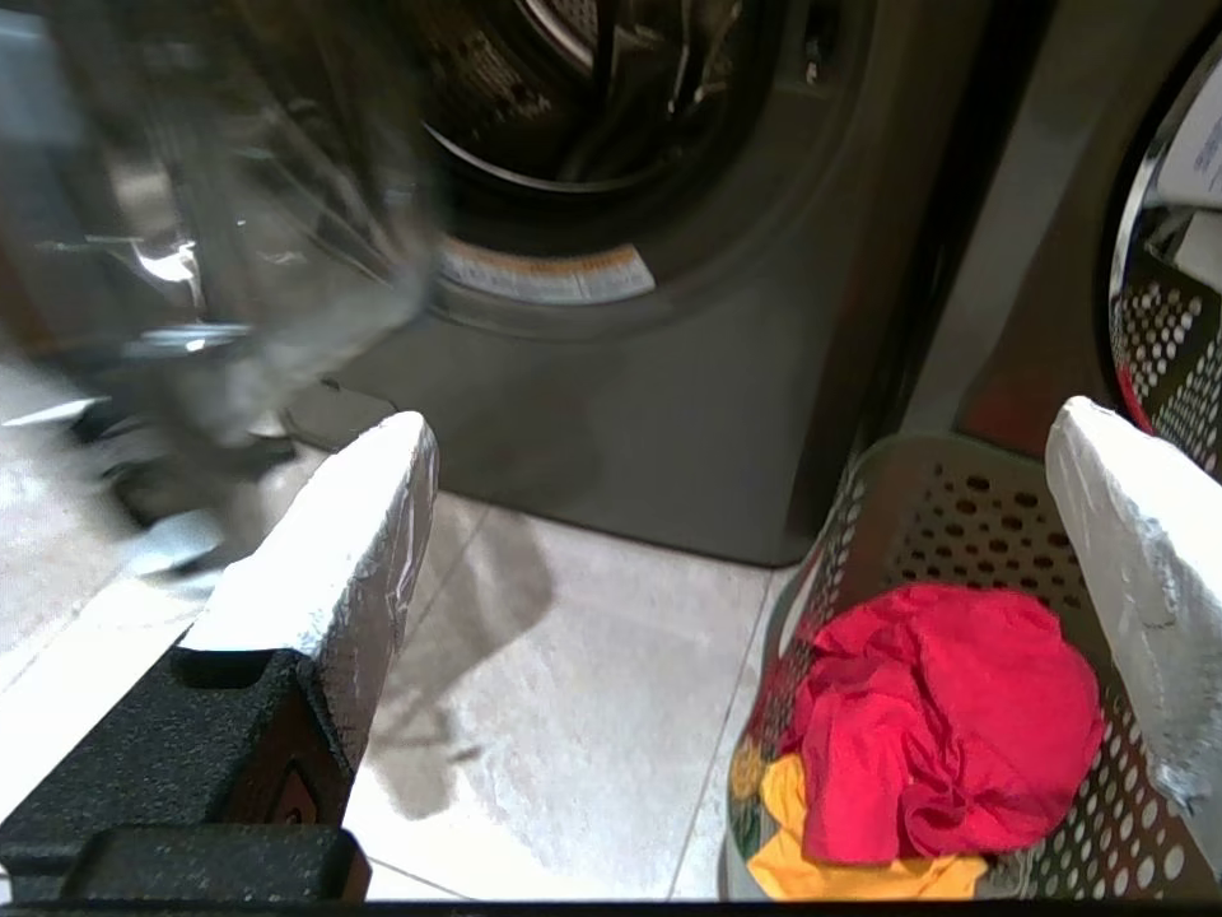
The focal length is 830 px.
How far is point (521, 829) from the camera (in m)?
0.73
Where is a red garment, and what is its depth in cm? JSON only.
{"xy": [947, 717], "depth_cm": 65.0}
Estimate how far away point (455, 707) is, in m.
0.80
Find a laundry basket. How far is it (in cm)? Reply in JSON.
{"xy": [942, 513], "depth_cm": 70.2}
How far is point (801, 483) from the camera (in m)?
0.80
